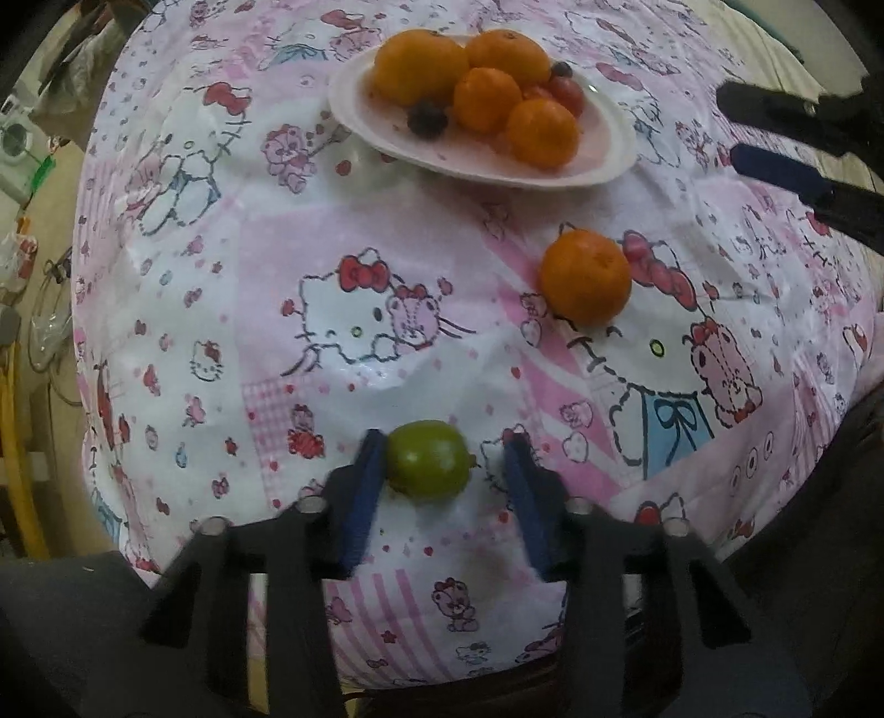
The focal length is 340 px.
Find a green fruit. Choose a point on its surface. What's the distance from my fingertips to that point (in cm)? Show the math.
Where the fingertips would meet: pixel (443, 443), depth ≈ 13.1 cm
Green fruit: pixel (428, 457), depth ≈ 10.7 cm
Ahead = object depth - fingertip depth = 10.7 - 13.1 = -2.4 cm
Right of the fingertips ≈ -0.5 cm
Down from the fingertips ≈ -0.1 cm
Straight-line distance = sqrt(ahead^2 + right^2 + down^2) = sqrt((-2.4)^2 + (-0.5)^2 + (-0.1)^2) = 2.5 cm
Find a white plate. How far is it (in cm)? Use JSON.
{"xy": [606, 153], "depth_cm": 16.6}
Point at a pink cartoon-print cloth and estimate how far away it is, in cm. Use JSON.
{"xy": [280, 290], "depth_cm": 13.5}
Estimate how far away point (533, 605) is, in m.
0.109
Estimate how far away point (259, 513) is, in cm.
11.1
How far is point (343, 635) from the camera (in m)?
0.099
